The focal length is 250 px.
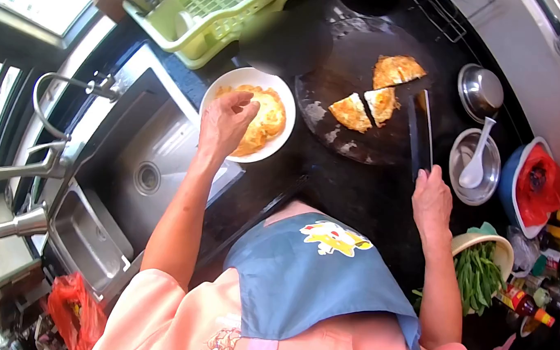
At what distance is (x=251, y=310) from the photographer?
0.215 m

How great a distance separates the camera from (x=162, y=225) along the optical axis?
34.6 cm

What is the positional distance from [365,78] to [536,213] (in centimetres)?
68.6

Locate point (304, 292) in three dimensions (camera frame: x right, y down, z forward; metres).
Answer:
(0.024, 0.122, 0.239)

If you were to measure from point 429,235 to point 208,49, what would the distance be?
1.876 ft

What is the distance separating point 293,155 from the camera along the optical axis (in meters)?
0.554

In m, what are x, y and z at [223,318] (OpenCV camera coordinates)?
(-0.057, 0.135, 0.207)

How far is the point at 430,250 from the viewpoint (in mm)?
356

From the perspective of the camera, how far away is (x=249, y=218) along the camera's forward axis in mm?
555

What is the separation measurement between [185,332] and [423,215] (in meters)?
0.392

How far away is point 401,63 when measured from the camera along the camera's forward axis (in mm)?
467

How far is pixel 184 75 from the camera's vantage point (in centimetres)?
53.5

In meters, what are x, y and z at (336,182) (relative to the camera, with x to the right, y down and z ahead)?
(0.125, 0.016, 0.552)

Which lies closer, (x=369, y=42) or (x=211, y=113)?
(x=211, y=113)

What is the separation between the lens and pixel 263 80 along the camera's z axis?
0.517 m

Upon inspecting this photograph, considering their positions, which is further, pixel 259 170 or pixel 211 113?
pixel 259 170

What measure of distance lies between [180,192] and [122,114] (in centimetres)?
45.0

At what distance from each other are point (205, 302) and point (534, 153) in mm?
794

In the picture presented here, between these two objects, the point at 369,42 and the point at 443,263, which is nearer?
the point at 443,263

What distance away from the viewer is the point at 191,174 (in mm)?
356

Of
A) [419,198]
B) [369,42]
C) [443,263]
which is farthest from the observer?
[369,42]

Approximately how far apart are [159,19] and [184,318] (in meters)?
0.531

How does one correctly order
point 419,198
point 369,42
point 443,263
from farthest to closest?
point 369,42 > point 419,198 > point 443,263
